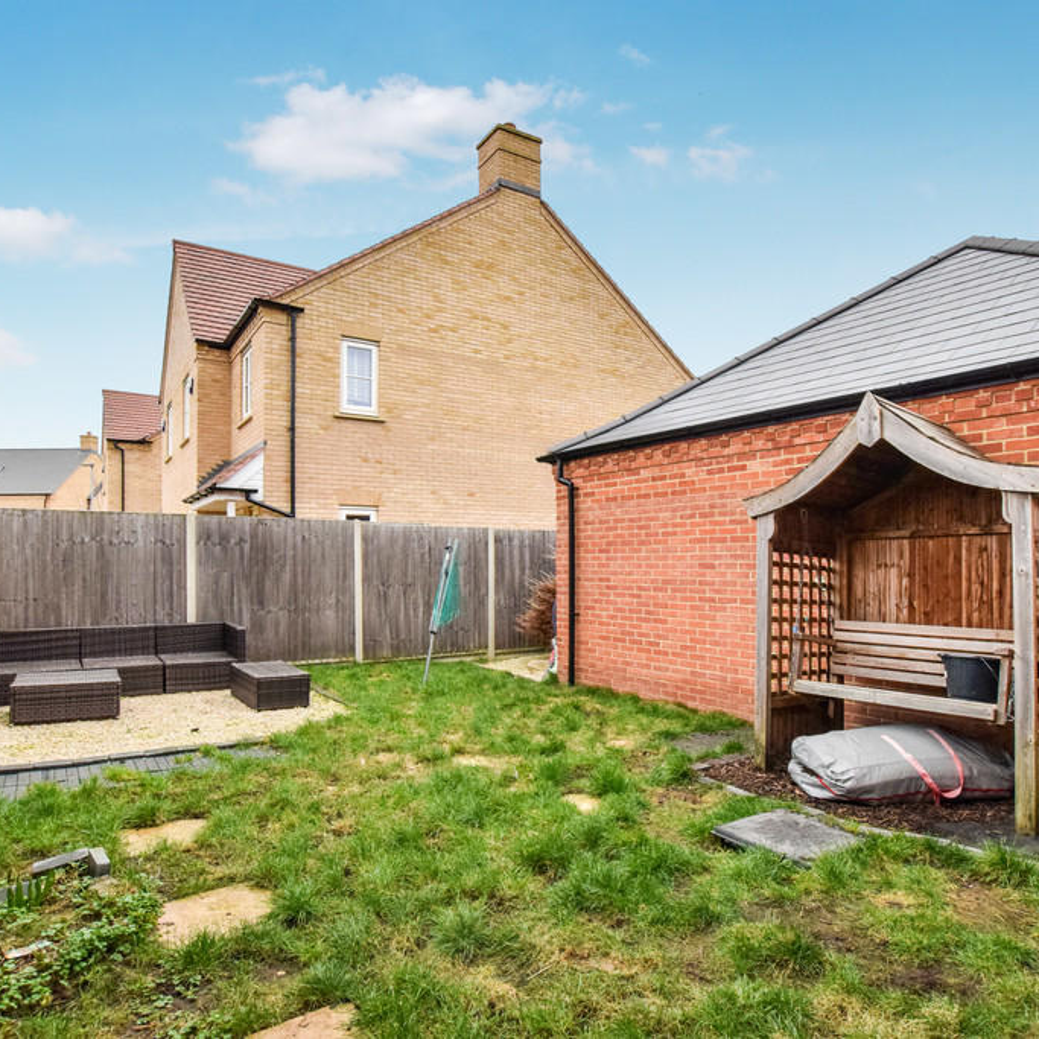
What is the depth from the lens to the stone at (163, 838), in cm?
298.0
